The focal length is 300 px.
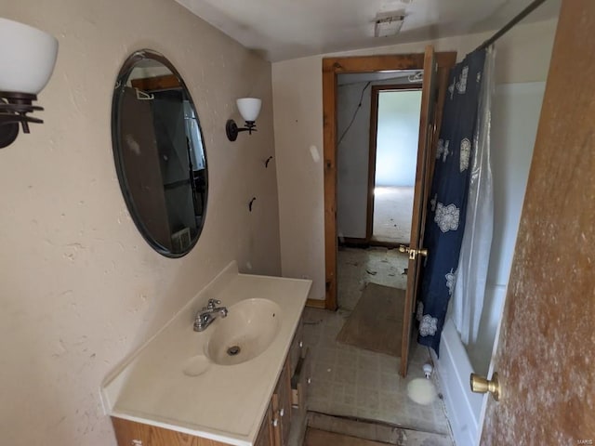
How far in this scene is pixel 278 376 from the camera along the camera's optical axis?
103 cm

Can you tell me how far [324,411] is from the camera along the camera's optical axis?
1739mm

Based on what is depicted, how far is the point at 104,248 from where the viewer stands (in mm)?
868

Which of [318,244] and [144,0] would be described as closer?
[144,0]

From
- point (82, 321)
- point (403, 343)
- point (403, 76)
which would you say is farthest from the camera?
point (403, 76)

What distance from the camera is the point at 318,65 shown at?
2.12 m

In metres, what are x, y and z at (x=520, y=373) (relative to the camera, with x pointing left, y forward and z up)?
(-0.47, 0.63, -0.32)

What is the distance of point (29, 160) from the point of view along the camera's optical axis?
0.66 metres

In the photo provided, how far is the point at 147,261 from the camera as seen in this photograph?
1034mm

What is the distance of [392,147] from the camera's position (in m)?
6.38

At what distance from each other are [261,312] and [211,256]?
0.36 metres

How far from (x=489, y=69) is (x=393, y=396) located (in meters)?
1.88

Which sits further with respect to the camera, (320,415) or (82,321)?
(320,415)

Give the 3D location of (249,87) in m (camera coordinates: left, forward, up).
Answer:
(0.29, 1.81, 0.81)

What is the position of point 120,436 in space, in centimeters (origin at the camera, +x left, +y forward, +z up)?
(55, 93, -66)

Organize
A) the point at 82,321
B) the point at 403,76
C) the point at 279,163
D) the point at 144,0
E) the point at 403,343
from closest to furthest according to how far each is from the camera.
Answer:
the point at 82,321, the point at 144,0, the point at 403,343, the point at 279,163, the point at 403,76

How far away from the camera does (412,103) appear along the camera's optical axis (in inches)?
229

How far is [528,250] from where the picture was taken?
25.5 inches

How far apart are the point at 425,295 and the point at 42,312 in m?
1.93

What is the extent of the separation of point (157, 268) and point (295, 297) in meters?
0.64

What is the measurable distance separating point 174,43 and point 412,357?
2.30 metres

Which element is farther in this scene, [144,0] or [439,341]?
[439,341]

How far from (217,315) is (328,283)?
4.86 ft
